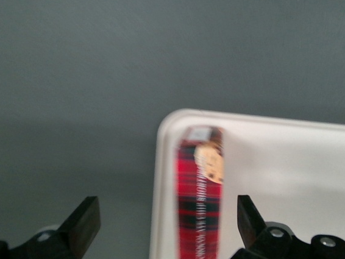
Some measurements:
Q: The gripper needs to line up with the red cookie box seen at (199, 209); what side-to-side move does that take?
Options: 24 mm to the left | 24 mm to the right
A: 24 mm to the right
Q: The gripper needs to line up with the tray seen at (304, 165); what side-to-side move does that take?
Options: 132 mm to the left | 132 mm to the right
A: 132 mm to the right
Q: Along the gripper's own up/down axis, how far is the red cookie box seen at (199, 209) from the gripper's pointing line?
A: 13 mm down
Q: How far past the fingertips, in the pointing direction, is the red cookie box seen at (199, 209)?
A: 6 mm
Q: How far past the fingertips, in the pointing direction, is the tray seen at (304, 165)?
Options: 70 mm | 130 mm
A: 70 mm
